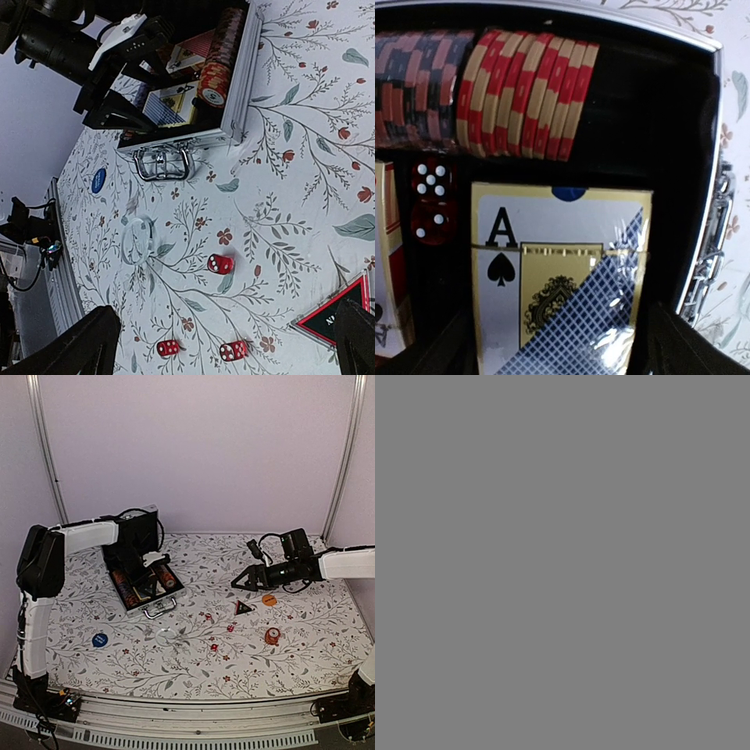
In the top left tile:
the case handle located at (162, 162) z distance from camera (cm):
31.2
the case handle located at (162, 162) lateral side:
left
